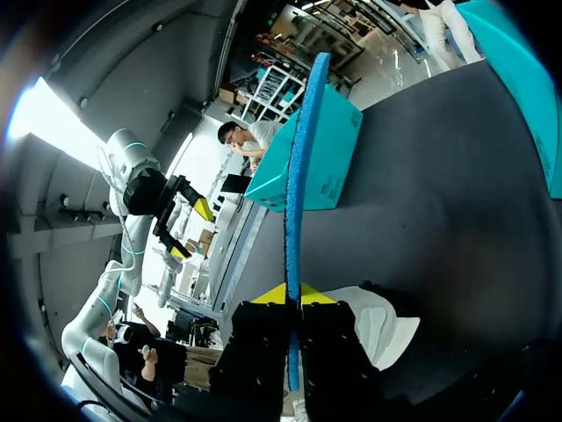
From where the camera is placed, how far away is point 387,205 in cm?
27.1

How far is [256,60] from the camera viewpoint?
2227 millimetres

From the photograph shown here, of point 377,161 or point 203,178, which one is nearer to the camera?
point 377,161

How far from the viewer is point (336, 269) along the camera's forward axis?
1.026 feet

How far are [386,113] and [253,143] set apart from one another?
142.8cm

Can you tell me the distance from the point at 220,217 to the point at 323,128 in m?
1.757

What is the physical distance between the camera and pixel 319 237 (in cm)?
40.0

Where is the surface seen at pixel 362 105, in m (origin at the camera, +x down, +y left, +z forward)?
(-1.528, -0.932, 2.104)

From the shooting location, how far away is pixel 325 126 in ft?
1.239

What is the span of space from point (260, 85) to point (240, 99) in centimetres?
124.2

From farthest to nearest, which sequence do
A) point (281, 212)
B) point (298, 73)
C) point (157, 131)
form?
point (157, 131), point (298, 73), point (281, 212)

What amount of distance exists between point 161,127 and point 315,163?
5140 millimetres

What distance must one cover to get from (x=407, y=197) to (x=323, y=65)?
241 mm

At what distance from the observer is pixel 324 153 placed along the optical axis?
0.376 metres

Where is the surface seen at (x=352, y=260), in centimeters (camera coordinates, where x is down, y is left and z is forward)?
(7.3, -9.6, 29.0)

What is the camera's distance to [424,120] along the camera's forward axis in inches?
9.63

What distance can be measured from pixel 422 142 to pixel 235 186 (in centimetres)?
138.5

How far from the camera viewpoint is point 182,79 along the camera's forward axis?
2885mm

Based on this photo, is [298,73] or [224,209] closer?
[224,209]

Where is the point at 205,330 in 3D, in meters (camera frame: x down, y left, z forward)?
(2.922, 2.310, 3.677)

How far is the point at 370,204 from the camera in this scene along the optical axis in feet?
1.010

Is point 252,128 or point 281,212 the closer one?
point 281,212

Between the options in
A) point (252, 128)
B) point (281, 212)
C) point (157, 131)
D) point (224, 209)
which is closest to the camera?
point (281, 212)
